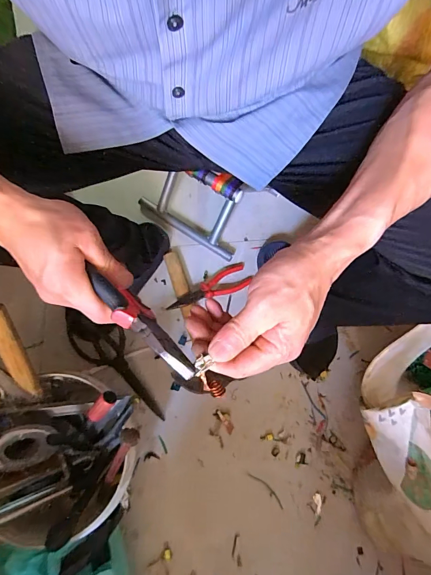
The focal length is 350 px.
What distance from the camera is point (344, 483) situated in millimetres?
634

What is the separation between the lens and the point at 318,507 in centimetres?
62.3

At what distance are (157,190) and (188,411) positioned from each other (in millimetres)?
478

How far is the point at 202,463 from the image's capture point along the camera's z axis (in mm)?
645

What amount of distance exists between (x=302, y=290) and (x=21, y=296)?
65.0 cm

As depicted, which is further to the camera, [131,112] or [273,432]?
[273,432]

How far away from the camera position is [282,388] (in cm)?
68.7

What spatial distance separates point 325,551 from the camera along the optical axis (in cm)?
60.0

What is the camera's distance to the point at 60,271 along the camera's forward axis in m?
0.281

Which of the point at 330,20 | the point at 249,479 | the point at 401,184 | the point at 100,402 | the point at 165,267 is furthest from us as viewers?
the point at 165,267

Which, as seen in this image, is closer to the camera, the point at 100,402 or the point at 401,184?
the point at 401,184

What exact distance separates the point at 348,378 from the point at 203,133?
20.90 inches

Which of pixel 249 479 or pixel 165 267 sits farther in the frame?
pixel 165 267

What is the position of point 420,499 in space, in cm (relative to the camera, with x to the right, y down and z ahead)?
(25.4, 26.2, 43.5)

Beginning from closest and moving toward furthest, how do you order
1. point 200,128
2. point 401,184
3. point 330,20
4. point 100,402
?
point 330,20 < point 401,184 < point 200,128 < point 100,402

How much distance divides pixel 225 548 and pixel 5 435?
40.9 cm

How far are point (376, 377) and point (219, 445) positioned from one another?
0.310 meters

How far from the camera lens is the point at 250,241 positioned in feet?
2.625

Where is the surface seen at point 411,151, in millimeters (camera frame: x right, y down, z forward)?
(161, -111, 289)

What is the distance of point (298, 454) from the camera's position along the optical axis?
0.648 metres

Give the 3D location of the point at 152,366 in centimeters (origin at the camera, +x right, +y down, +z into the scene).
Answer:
(-12.2, 15.3, 67.8)

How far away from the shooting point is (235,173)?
1.434 feet

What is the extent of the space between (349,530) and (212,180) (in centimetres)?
63.9
